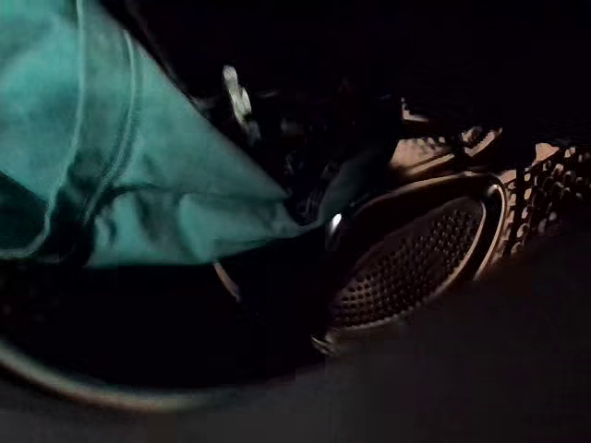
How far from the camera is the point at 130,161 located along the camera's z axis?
0.116 metres

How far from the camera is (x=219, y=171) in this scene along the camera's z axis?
12.8 centimetres

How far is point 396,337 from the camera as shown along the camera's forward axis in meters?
0.123

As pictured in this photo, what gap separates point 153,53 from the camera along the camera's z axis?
0.080m

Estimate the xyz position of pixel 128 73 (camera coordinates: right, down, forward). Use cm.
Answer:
(-6.5, -5.8, 10.3)

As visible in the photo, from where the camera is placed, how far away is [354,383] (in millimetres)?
113

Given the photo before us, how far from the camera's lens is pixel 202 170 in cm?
12.6

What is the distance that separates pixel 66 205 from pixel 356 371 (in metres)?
0.140

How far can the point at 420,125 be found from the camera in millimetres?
104

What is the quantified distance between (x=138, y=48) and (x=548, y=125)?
5.57 inches

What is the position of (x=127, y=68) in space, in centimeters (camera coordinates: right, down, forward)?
(-6.5, -6.0, 10.3)

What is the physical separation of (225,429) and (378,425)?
56 millimetres

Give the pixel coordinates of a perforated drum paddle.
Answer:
(416, 263)

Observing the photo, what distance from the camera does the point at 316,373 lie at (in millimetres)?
118

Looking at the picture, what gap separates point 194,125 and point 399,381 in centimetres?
13.4
